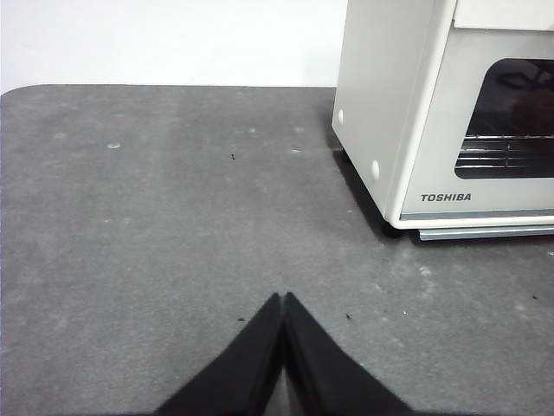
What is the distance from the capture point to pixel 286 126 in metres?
0.563

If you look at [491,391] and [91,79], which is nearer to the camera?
[491,391]

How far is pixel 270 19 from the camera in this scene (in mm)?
651

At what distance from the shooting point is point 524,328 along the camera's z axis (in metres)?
0.272

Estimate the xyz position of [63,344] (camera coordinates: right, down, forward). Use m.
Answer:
(-0.136, 0.084, 0.244)

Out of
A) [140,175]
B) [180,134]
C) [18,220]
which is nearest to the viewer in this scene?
[18,220]

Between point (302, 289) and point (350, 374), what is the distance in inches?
8.70

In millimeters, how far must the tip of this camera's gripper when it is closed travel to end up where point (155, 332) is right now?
164

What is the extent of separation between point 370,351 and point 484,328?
8.5 cm

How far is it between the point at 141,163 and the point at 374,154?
0.262m

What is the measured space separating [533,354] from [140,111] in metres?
0.553

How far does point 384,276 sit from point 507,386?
0.349ft

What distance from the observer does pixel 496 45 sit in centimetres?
24.4

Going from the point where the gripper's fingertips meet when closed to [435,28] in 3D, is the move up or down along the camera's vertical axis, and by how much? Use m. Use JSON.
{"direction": "up", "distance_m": 0.138}

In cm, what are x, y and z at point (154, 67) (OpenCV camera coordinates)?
(-22.0, -24.1, 67.2)

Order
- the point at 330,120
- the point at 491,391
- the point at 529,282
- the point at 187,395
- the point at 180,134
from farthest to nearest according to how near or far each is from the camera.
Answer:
the point at 330,120 → the point at 180,134 → the point at 529,282 → the point at 491,391 → the point at 187,395

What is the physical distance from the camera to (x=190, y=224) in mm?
355

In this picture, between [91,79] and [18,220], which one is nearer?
[18,220]

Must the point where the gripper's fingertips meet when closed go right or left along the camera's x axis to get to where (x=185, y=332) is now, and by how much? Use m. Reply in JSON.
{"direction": "left", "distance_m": 0.065}

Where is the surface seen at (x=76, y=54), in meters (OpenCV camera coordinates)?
(-0.339, -0.253, 0.647)

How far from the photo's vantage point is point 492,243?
352mm

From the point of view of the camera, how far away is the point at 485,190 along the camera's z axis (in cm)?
31.0

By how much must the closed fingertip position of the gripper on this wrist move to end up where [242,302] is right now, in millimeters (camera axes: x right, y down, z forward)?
(-30, 37, 157)

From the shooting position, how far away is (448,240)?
0.353 m

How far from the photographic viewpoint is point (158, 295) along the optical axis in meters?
0.282

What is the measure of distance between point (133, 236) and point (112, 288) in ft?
0.201

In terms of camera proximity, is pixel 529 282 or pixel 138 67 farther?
pixel 138 67
